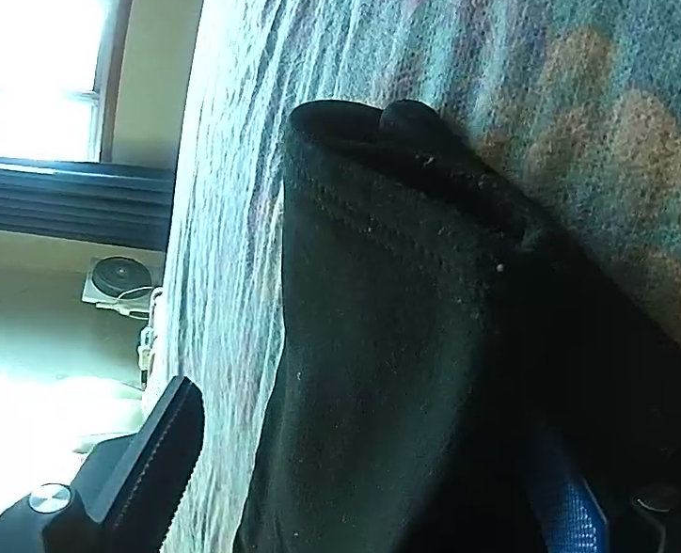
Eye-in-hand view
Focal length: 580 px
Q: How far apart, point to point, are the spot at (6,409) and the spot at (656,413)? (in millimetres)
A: roughly 2877 millimeters
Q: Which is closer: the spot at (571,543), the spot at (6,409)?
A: the spot at (571,543)
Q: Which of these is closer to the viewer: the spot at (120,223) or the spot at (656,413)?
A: the spot at (656,413)
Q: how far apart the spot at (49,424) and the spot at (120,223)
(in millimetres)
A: roughly 1553 millimeters
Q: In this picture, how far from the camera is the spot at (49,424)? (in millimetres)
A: roughly 2082 millimeters
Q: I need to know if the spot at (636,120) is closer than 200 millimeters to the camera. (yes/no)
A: yes
